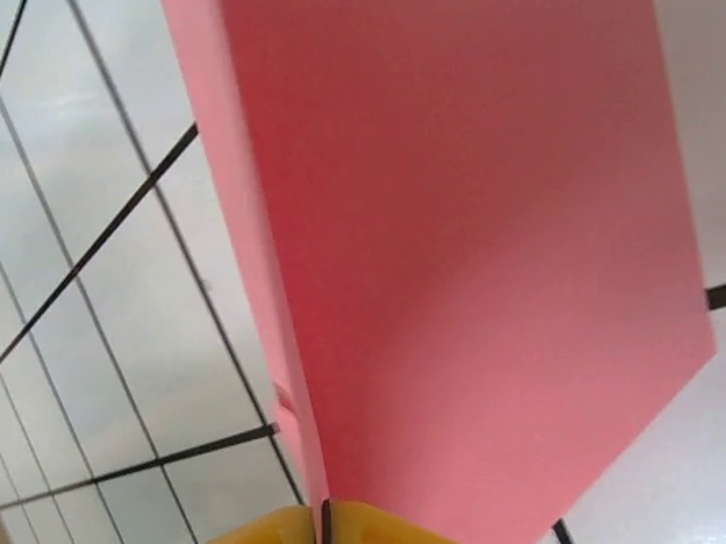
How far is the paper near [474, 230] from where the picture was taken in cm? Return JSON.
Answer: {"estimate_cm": 13.1}
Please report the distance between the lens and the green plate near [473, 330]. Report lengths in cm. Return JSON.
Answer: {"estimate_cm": null}
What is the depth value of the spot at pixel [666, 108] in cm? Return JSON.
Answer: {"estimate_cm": 11.6}
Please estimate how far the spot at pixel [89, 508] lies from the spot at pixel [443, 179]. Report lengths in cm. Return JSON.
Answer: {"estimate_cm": 36.1}
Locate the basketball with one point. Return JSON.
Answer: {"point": null}
